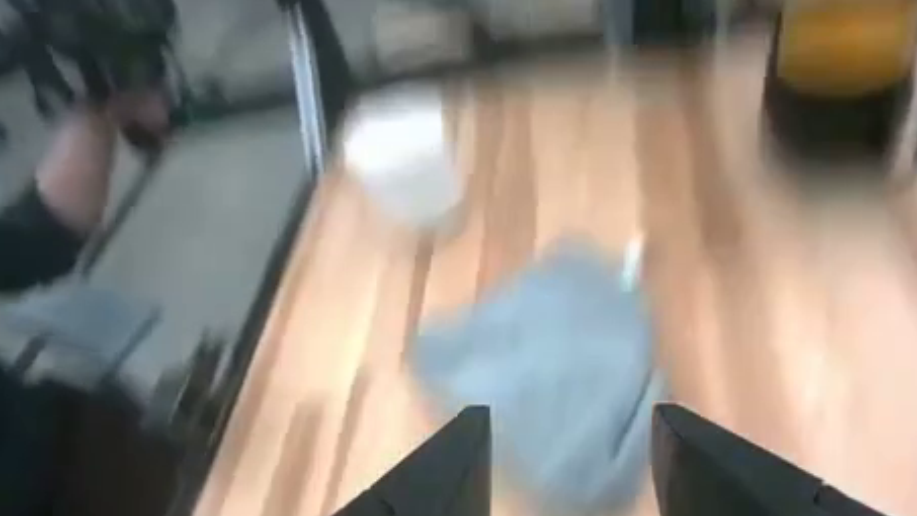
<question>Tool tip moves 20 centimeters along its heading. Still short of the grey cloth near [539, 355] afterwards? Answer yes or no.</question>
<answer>Yes</answer>
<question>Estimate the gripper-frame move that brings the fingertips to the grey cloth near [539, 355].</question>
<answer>Right: 1.0 centimeters; down: 12.7 centimeters; forward: 31.8 centimeters</answer>
